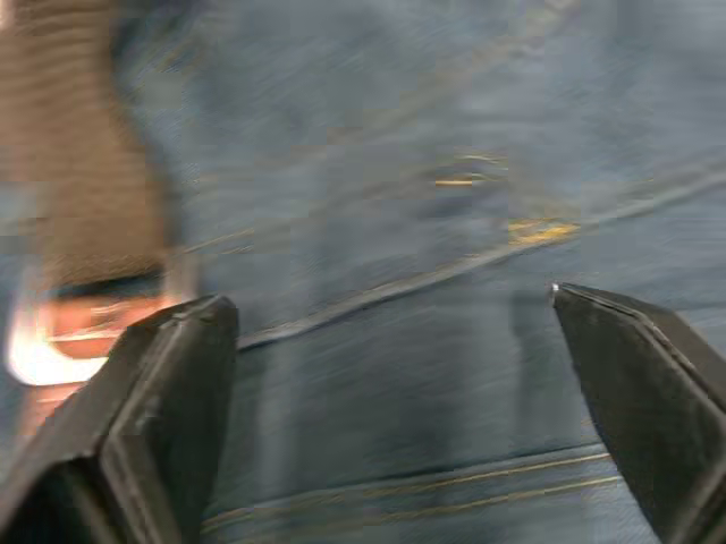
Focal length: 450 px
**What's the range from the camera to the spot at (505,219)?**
Approx. 0.134 meters.

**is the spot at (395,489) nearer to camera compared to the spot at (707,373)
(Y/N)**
N.

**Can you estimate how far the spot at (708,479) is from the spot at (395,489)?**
Approx. 0.065 meters.

